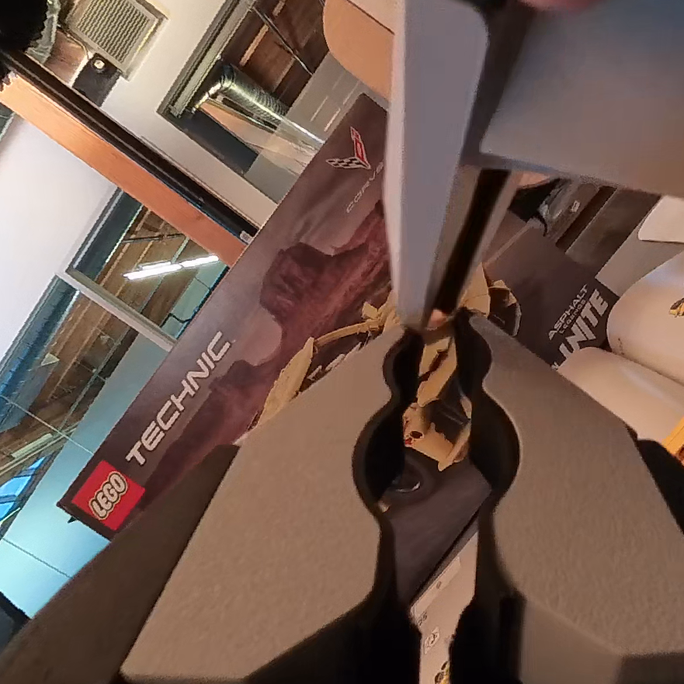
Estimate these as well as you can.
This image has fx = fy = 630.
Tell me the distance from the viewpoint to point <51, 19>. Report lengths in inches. About 122.5 inches
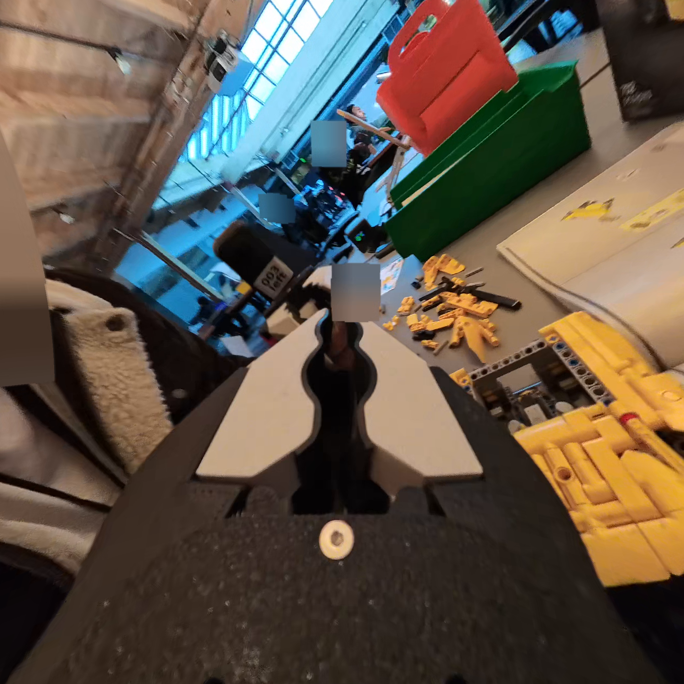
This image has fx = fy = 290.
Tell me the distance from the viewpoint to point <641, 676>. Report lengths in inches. About 1.5 inches
